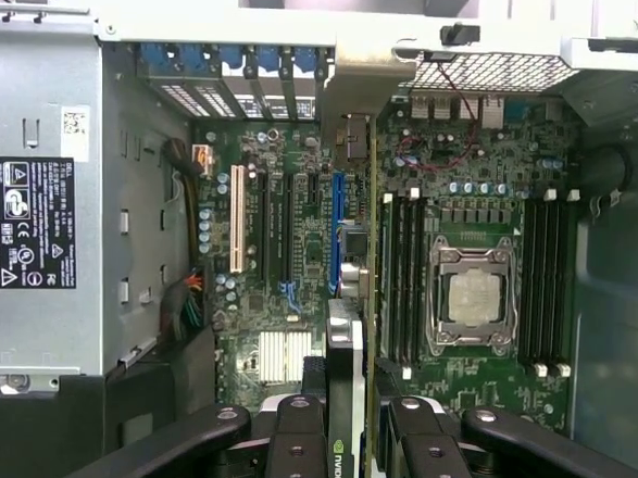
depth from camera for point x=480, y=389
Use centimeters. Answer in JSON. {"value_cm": 36.8}
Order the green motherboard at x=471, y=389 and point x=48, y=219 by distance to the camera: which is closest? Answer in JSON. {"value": "point x=48, y=219"}
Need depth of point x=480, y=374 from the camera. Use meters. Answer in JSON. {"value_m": 0.367}
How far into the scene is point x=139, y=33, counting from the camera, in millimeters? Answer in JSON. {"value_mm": 201}
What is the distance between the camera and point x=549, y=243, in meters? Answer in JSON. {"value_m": 0.359}
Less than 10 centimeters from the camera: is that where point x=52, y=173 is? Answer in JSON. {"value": false}
